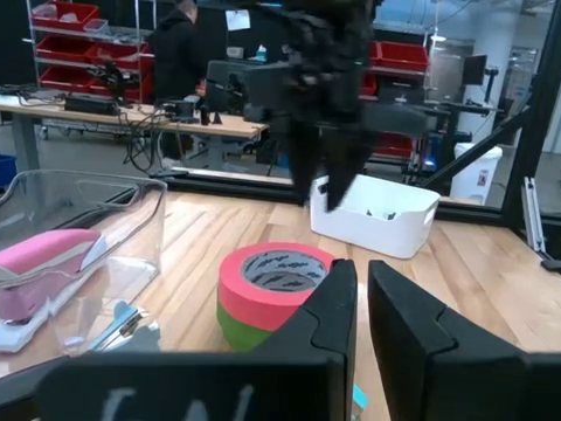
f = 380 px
[request] Dragging a cursor across the photo from the right edge to the left edge, which would it pass first, the pink-red tape roll at [262, 308] or the stapler at [49, 261]?
[reply] the pink-red tape roll
[request] From the viewpoint of someone standing in front of the camera but facing toward the lens, on which side, left or right, does the stapler at [49, 261] sit relative to the green tape roll at [244, 337]?
[reply] right
[request] Would a line sliding down from the top of the photo reach the stapler at [49, 261] before the green tape roll at [244, 337]?
[reply] yes
